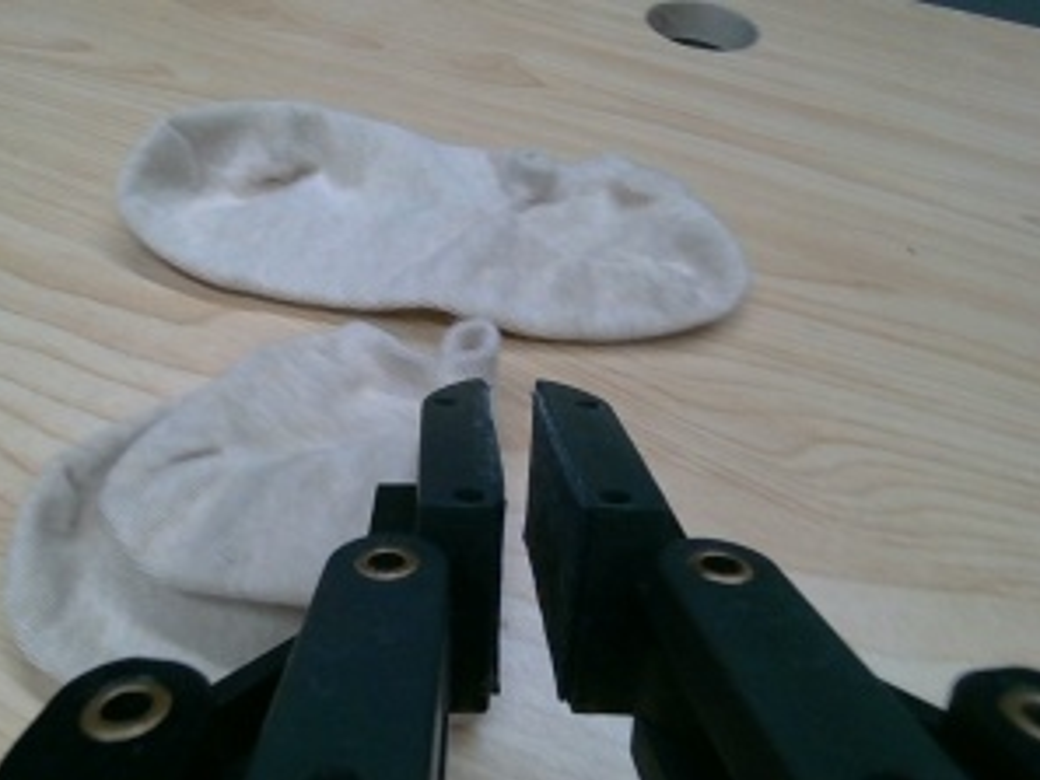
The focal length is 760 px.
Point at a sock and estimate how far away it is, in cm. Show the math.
Pixel: (306, 204)
Edge pixels: (125, 173), (747, 277)
Size in the image = √((747 − 125)² + (277 − 173)²) = 631 px
Real size ≈ 17.2 cm
Distance = focal length × real size ÷ size in the image = 760 × 17.2 ÷ 631 = 20.7 cm
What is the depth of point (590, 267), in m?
0.210
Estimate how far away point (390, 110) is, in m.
0.271
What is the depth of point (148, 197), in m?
0.210
